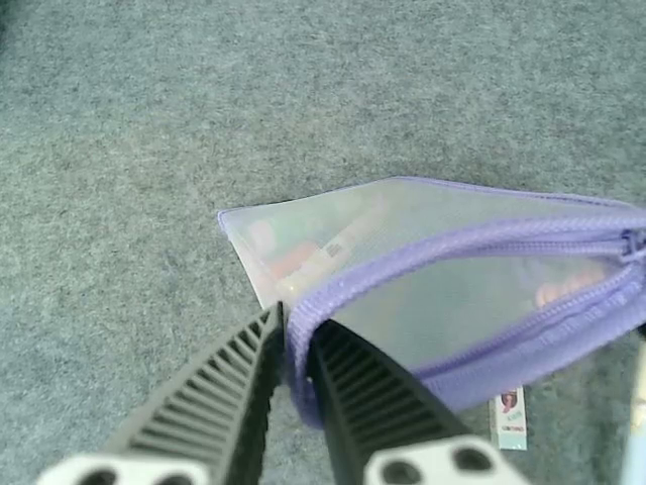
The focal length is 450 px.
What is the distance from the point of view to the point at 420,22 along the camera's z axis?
1.202 feet

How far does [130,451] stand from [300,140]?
0.282 m

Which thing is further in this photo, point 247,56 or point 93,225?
point 247,56

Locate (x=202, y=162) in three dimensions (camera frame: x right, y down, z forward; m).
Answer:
(-0.086, -0.059, 0.330)

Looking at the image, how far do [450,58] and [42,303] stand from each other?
1.119 ft

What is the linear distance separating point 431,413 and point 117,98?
0.346 meters

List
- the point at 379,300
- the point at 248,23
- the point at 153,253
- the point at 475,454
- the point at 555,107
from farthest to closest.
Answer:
the point at 248,23 > the point at 555,107 > the point at 153,253 > the point at 379,300 > the point at 475,454

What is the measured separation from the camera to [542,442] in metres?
0.271

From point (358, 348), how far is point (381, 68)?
0.298m

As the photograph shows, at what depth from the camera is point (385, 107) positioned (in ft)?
1.124

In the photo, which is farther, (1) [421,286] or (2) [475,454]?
(1) [421,286]

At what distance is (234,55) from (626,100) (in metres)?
0.299

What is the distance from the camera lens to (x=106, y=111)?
343mm

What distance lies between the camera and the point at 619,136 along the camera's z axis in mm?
332

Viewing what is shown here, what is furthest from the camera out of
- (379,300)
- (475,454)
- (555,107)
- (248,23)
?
(248,23)

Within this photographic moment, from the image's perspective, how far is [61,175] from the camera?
32.7 cm

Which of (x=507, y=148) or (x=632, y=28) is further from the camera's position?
(x=632, y=28)

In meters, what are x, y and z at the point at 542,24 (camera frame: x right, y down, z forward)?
(0.176, -0.174, 0.364)

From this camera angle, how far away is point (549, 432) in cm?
27.2

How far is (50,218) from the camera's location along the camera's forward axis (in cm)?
31.7

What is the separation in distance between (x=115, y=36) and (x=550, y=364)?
1.261 feet

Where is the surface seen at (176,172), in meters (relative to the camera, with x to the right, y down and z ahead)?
(-0.104, -0.051, 0.327)

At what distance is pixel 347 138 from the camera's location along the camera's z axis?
33.5 centimetres
